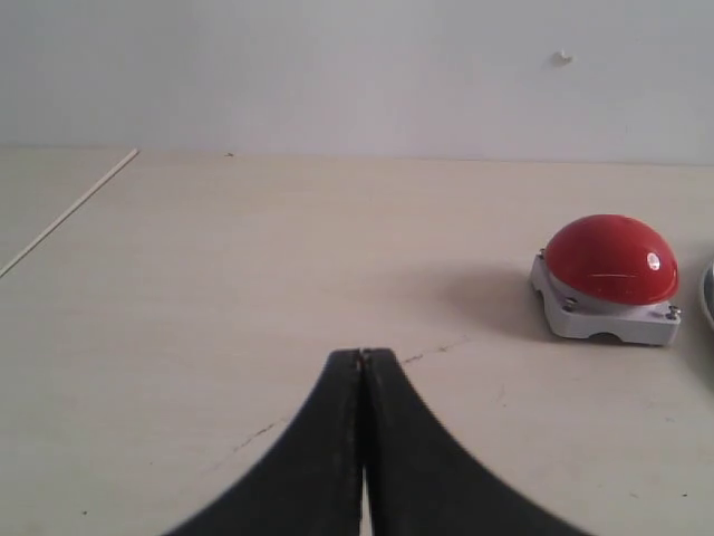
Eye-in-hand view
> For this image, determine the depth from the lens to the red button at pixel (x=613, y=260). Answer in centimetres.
38.4 centimetres.
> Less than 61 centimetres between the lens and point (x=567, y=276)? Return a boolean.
True
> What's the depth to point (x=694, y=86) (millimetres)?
609 millimetres.
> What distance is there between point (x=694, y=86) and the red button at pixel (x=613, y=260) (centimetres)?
35.0 centimetres.
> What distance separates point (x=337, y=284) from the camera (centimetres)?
46.8 centimetres.
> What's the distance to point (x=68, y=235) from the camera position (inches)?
21.4 inches.
